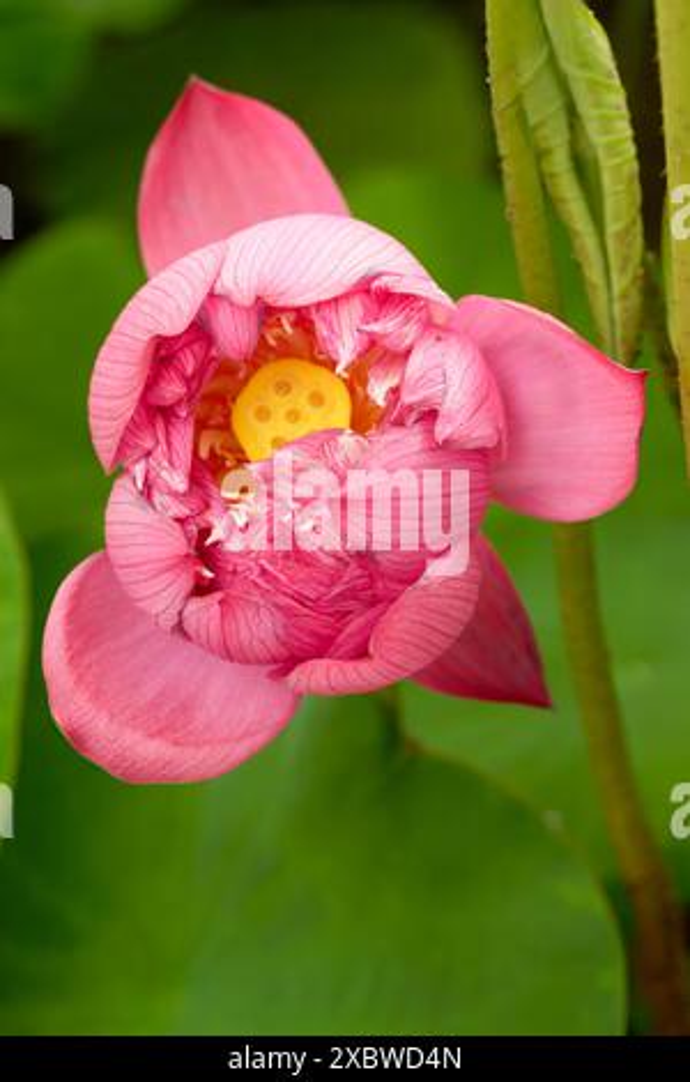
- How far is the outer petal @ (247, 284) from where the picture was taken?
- 0.57 m
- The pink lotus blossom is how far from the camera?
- 0.59 m
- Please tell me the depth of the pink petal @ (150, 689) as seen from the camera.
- 0.62 m
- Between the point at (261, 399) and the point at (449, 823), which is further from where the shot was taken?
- The point at (449, 823)
